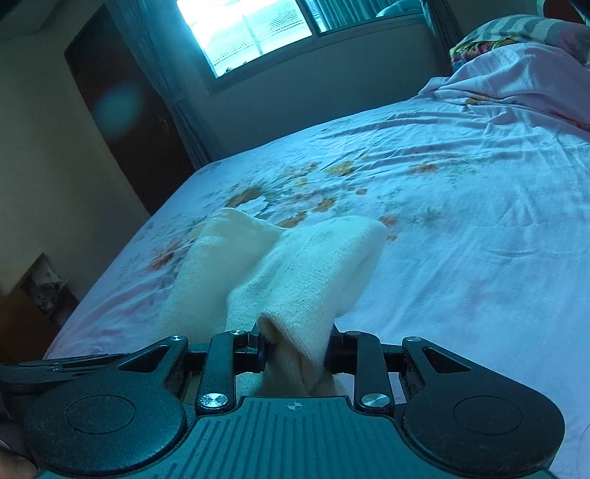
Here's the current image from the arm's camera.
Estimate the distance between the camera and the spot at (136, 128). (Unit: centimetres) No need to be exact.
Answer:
197 cm
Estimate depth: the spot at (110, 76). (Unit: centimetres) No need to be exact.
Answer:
165 cm
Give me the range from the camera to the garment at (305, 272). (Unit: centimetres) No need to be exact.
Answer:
12 cm
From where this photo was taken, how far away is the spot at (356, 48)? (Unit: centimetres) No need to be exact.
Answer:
138 cm
